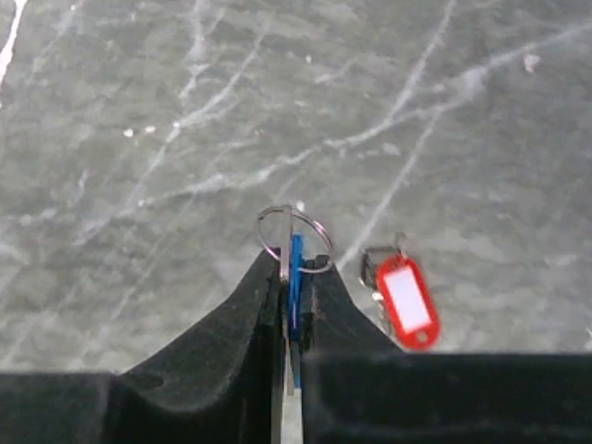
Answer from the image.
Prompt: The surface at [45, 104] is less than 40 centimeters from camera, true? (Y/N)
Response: Y

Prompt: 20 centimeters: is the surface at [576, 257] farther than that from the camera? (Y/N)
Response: Y

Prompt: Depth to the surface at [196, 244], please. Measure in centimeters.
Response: 31.7 centimeters

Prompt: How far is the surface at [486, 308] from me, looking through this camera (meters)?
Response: 0.318 meters

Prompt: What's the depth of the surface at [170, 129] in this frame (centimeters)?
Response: 31.7 centimeters

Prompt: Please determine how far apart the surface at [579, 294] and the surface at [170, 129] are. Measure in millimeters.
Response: 224 millimeters

